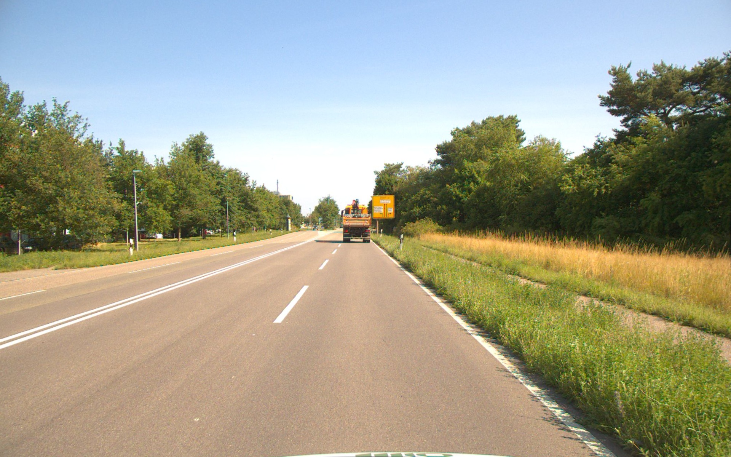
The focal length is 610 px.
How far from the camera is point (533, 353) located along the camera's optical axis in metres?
6.88

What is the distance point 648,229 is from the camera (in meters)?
42.1

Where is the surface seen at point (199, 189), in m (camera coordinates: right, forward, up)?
(-20.35, 72.58, 4.04)

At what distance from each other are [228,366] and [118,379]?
1.15 meters

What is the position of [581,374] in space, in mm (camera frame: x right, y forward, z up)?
(1904, 5569, -1292)

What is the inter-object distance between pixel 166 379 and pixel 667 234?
1607 inches

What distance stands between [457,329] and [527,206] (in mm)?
50103

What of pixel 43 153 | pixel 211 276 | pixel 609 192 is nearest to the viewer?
pixel 211 276

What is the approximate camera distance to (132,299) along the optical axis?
12.2m

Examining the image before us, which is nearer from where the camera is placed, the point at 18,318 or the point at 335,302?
the point at 18,318

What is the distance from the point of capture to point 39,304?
1202cm

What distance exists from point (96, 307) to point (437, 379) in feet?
24.9

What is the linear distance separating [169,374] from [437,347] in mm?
3266

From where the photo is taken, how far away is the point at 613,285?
14725mm

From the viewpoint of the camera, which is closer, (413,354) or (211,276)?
(413,354)

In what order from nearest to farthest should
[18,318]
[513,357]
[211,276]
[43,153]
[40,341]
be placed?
[513,357] < [40,341] < [18,318] < [211,276] < [43,153]

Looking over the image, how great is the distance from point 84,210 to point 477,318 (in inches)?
1400

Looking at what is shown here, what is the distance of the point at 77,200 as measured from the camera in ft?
132

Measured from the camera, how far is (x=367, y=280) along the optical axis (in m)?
17.2

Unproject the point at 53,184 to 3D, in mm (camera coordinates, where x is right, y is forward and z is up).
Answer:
(-20199, 39075, 2474)

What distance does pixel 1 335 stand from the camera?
8370 millimetres

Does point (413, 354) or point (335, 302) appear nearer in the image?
point (413, 354)

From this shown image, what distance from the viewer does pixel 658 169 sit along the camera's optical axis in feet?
136
